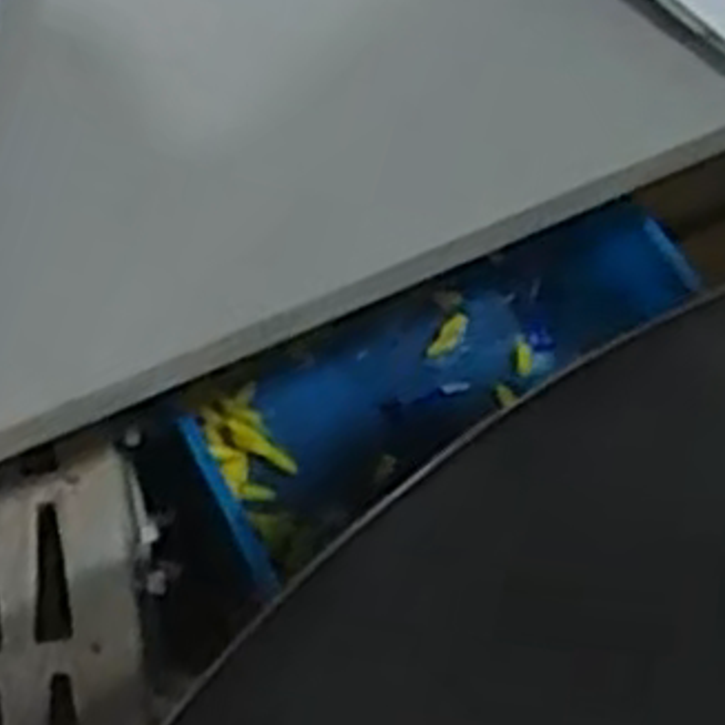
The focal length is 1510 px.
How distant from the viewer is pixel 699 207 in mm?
1383

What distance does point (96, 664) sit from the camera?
89.4cm

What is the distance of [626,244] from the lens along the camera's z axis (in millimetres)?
992

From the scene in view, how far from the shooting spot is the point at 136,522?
95.6cm

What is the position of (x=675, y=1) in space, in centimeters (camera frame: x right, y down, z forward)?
(14.0, -16.1, 66.3)

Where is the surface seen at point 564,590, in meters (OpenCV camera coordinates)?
(0.070, 0.079, 0.538)

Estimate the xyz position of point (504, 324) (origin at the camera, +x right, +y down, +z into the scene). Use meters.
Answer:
(0.102, -0.028, 1.086)

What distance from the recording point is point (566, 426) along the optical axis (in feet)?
1.862

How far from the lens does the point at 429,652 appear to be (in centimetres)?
53.1

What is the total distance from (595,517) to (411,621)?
76 millimetres

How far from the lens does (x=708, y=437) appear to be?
1.827 ft

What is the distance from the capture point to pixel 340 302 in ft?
2.023

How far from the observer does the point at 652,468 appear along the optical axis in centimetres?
55.5
